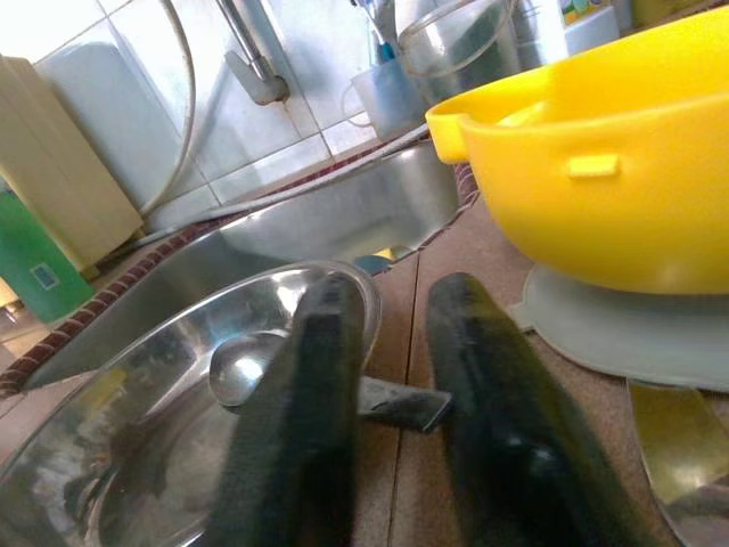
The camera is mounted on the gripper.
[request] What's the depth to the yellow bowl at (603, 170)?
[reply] Estimated at 8.6 cm.
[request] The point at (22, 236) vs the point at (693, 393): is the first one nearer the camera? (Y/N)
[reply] N
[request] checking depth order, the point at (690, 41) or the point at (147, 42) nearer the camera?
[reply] I'd say the point at (690, 41).
